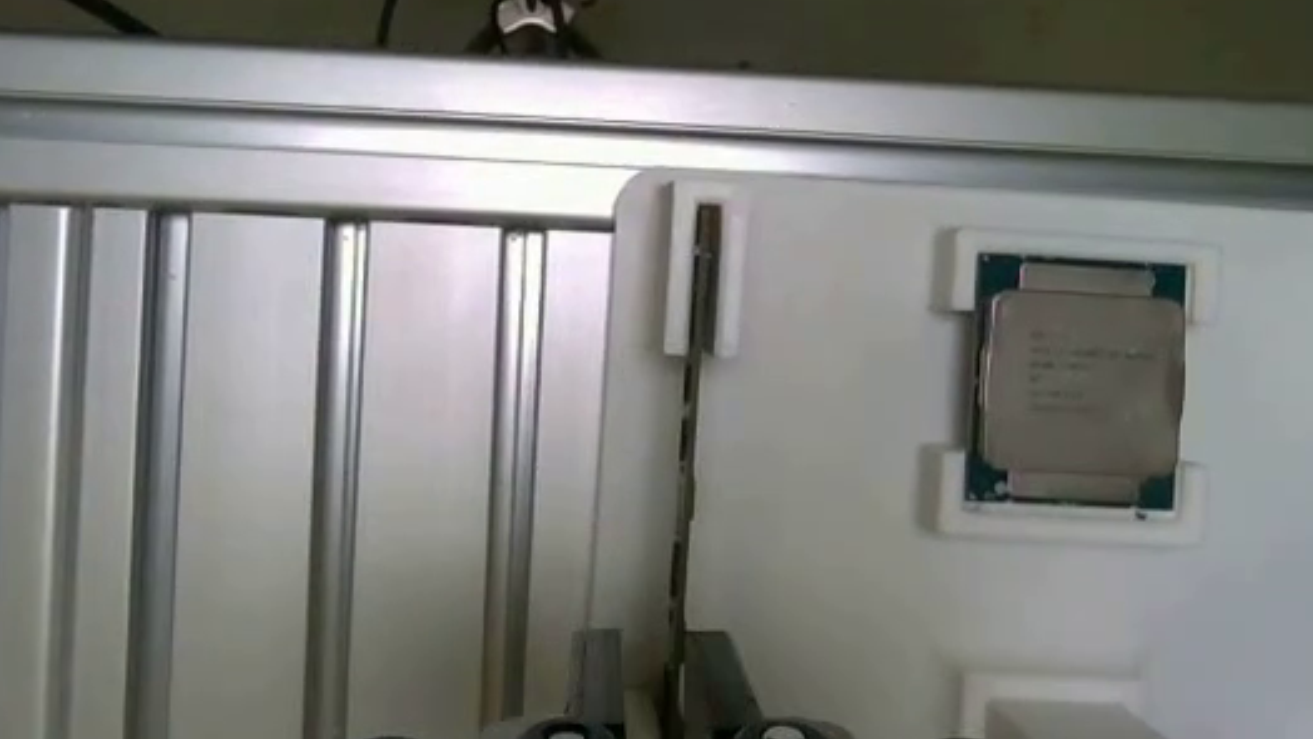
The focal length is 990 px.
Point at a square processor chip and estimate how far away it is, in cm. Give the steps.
Location: (1081, 336)
Edges: (1070, 503), (1084, 260)
Apparent size = √((1084 − 1070)² + (503 − 260)²) = 243 px
Actual size ≈ 5.1 cm
Distance = focal length × actual size ÷ apparent size = 990 × 5.1 ÷ 243 = 20.8 cm
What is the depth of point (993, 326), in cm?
20.2
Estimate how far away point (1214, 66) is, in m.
1.10
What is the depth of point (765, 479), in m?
0.21
